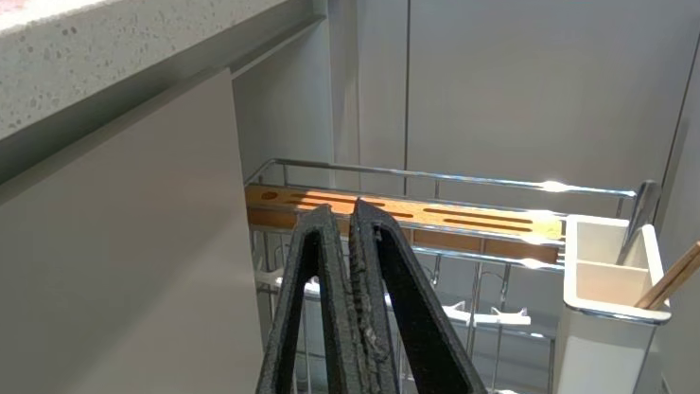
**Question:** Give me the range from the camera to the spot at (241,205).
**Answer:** Approximately 0.540 m.

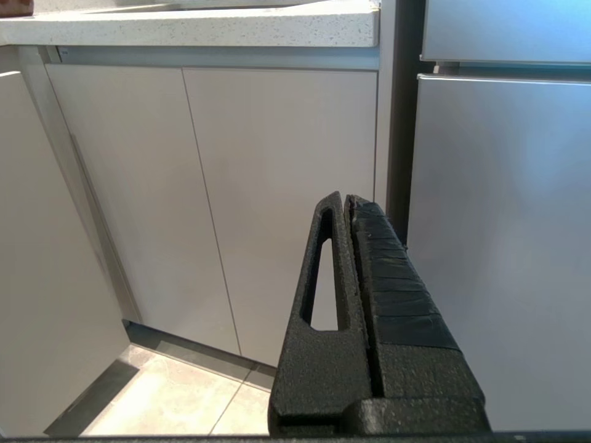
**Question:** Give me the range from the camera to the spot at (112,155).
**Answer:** Approximately 0.795 m.

